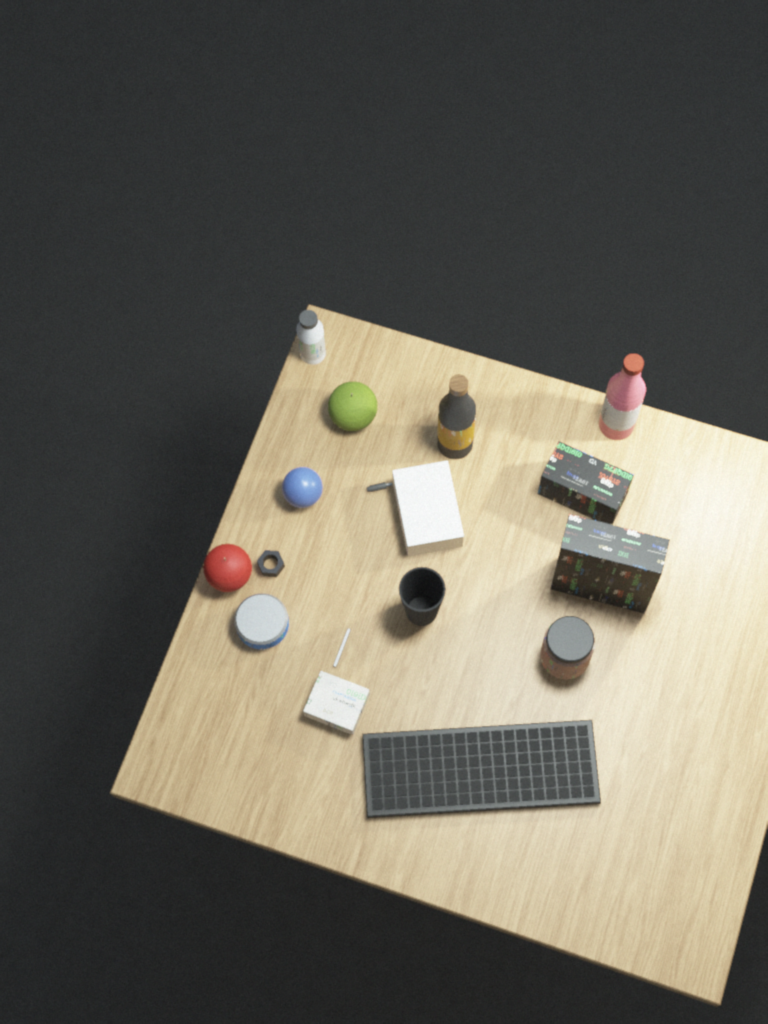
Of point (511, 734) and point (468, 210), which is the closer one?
point (511, 734)

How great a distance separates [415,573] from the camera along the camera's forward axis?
2.58 m

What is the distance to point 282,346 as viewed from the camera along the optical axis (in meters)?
3.74

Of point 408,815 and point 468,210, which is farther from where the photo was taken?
point 468,210

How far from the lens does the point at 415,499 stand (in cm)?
266.9

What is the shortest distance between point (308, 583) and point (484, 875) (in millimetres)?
540

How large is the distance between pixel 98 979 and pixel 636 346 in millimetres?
1775

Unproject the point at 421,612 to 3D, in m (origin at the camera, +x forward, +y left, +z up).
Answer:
(2.544, -0.058, -0.154)

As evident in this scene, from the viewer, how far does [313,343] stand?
2.74 meters

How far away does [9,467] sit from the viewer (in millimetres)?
3639

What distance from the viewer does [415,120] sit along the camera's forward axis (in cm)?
394.7

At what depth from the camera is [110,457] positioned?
11.955ft

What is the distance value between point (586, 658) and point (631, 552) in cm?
18.5

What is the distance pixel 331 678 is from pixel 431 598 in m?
0.21

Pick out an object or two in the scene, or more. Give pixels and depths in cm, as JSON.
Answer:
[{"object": "ball", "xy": [302, 487], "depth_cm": 266.5}]

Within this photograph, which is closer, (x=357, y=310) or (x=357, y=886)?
(x=357, y=886)

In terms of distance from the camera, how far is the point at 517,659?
8.603 feet

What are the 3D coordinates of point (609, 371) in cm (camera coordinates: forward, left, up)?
(370.0, -50.3, 31.4)
